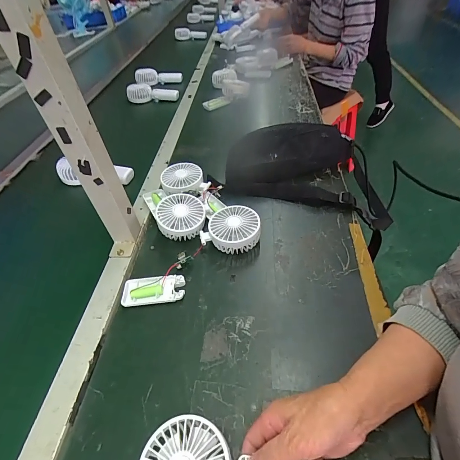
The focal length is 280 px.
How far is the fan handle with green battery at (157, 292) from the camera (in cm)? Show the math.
Opposite edges: (121, 297), (184, 290)
Physical span ≈ 9.9 cm
Apparent span = √((184 - 121)² + (297 - 290)²) = 63 px
Depth = focal length · physical span / apparent span = 280 · 9.9 / 63 = 44.0 cm
